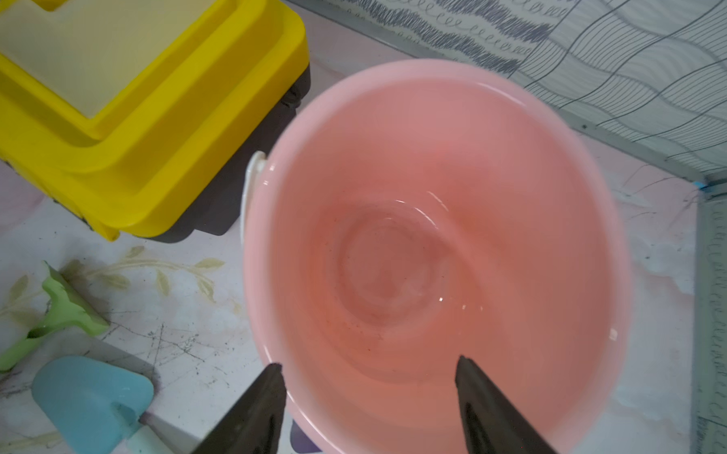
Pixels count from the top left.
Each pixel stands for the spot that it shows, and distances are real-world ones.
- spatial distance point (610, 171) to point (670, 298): 18 cm.
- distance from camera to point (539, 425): 14 cm.
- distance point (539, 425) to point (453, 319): 10 cm.
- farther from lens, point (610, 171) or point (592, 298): Point (610, 171).
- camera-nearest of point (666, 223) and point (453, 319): Point (453, 319).
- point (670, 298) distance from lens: 37 cm.
